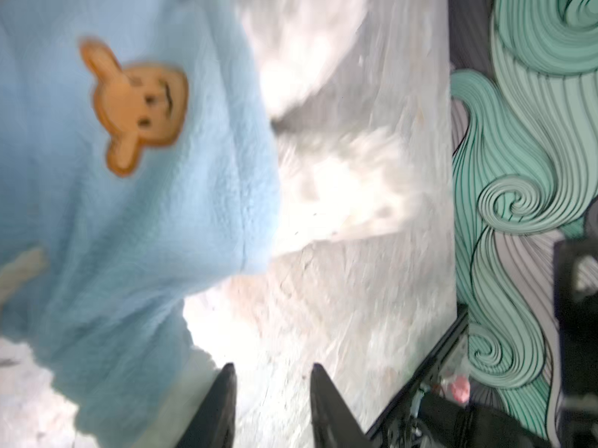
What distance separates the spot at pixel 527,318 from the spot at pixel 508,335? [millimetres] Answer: 58 millimetres
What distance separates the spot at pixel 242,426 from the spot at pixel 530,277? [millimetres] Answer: 645 millimetres
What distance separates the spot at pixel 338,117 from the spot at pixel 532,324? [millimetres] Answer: 618 millimetres
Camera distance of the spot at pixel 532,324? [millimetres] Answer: 585 millimetres
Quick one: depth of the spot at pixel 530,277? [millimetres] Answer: 577 millimetres
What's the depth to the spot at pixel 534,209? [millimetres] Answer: 555 millimetres
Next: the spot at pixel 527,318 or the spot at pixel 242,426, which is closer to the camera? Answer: the spot at pixel 242,426
